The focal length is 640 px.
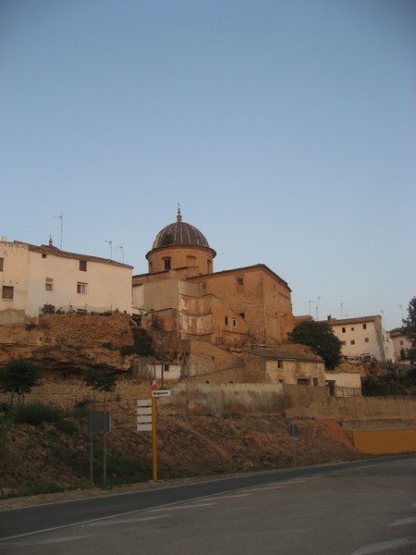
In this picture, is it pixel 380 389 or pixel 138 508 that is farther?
pixel 380 389

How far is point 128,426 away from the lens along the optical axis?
3128 cm

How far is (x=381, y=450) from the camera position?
49.5 m

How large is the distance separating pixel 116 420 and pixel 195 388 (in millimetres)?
12709

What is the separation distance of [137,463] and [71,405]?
11085 mm

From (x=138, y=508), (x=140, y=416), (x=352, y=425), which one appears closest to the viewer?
(x=138, y=508)

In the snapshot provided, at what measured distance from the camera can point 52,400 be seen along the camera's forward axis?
36781 mm

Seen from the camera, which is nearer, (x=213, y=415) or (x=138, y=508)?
(x=138, y=508)

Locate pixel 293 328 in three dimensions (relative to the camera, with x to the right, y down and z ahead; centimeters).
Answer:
(977, 586, 7331)

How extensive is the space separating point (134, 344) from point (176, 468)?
21.1 metres

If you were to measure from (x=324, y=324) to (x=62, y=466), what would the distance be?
161 feet

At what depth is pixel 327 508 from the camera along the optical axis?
1270cm

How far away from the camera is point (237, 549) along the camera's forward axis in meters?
8.88

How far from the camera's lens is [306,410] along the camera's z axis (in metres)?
50.8

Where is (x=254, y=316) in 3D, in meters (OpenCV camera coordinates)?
(4.84, 4.07, 66.50)

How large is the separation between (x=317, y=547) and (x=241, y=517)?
3.47 m

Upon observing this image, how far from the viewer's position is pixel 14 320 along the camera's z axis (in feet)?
155

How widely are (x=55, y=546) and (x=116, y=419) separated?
22.2 m

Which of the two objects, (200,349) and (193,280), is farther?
(193,280)

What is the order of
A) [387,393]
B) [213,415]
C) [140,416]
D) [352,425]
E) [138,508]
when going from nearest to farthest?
[138,508] < [140,416] < [213,415] < [352,425] < [387,393]

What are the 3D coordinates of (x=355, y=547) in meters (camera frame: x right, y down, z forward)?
(1.99, 3.63, 8.65)

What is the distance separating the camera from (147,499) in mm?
17531

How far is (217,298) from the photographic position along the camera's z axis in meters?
64.0
